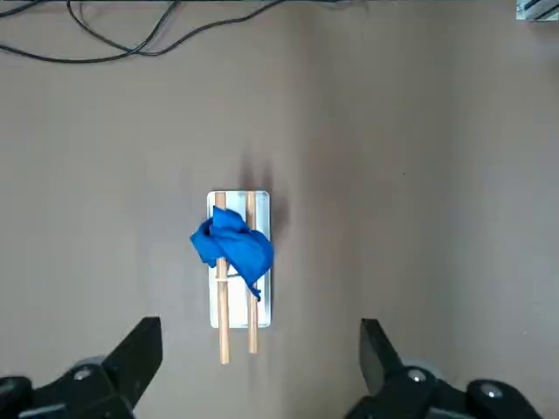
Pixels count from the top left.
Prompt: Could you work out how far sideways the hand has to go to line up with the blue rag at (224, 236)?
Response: Estimate: 0.071 m to the left.

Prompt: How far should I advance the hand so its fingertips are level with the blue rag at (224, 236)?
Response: Something like 0.287 m.

